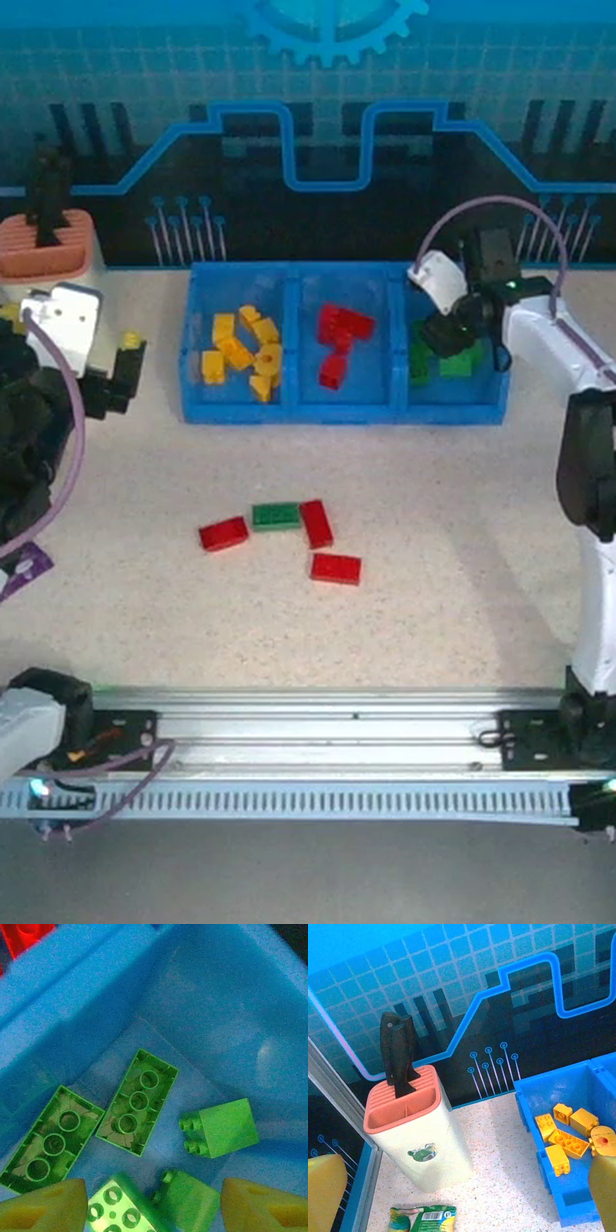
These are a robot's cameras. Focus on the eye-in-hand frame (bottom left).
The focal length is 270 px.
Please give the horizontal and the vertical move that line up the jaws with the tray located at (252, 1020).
Right: 4.7 cm / up: 4.6 cm
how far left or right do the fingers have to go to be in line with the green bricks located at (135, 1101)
Left: 1.1 cm
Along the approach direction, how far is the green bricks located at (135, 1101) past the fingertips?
8.9 cm
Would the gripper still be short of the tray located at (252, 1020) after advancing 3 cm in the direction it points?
Yep
